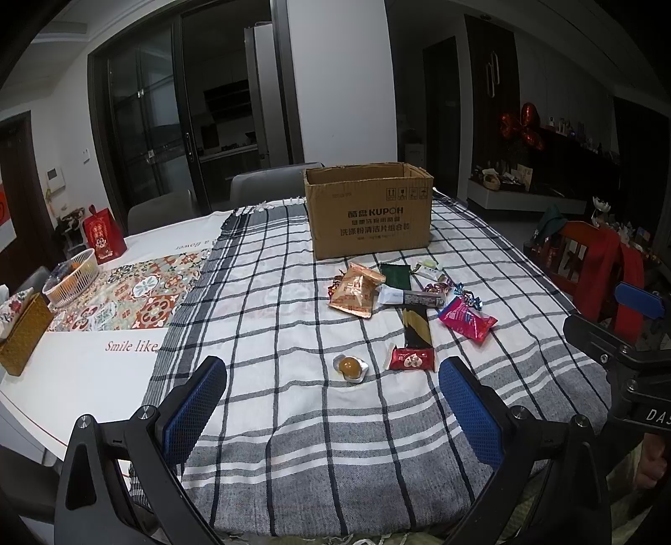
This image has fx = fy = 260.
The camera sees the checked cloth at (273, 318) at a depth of 37.4 cm.
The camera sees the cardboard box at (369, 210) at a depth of 43.8 cm.
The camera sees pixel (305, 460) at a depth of 20.5 cm.
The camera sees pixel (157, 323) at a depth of 38.5 cm.
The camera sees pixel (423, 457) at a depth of 19.5 cm.
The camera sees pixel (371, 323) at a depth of 35.0 cm.
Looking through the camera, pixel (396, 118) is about 131.7 cm away.
